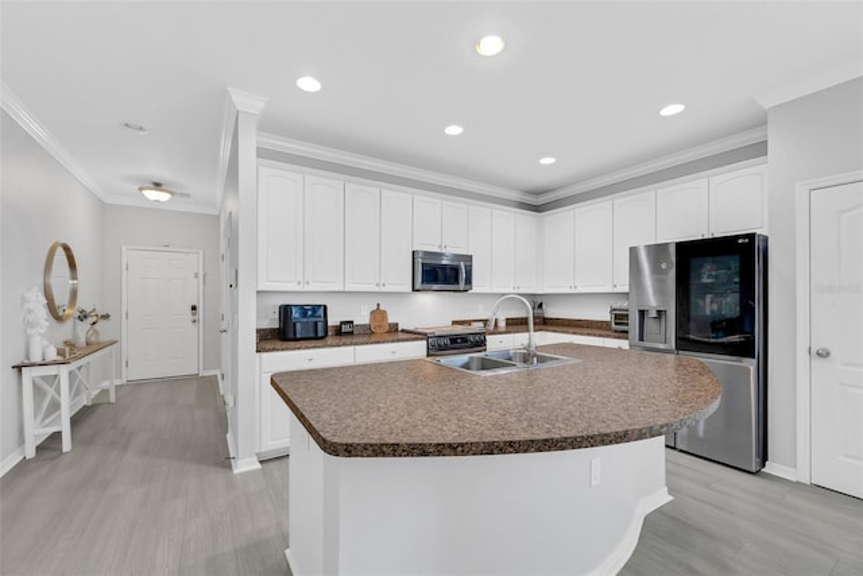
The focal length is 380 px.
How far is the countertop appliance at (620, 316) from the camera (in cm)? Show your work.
Edge pixels: (619, 303), (619, 332)
Actual size ~ 31.0 cm
Size in the image = 332 - 303 = 29 px
Distance = focal length * actual size / size in the image = 380 * 31.0 / 29 = 406.2 cm
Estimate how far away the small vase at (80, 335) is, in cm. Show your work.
Edge pixels: (79, 320), (78, 347)
Actual size ~ 31.1 cm
Size in the image = sqrt((79 - 78)**2 + (347 - 320)**2) = 27 px
Distance = focal length * actual size / size in the image = 380 * 31.1 / 27 = 437.7 cm
